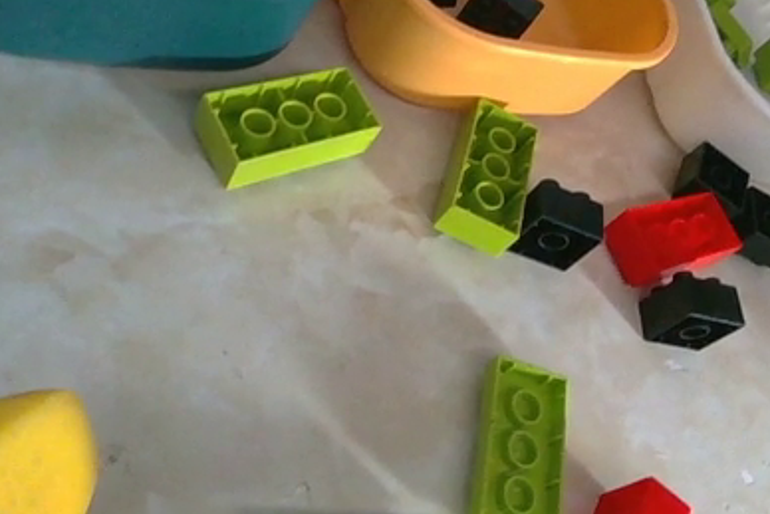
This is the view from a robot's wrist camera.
Suppose two copies of the small green brick at 516,483 slid sideways at the same speed in opposite directions. Which way, left or right, is the one that exits the photo last going? left
Say the small green brick at 516,483 is blown rightward. Does it drift toward the middle or the edge of the image? the edge
Should the camera pan left to bring the small black plastic brick at 560,233 to the centre of the shot? no
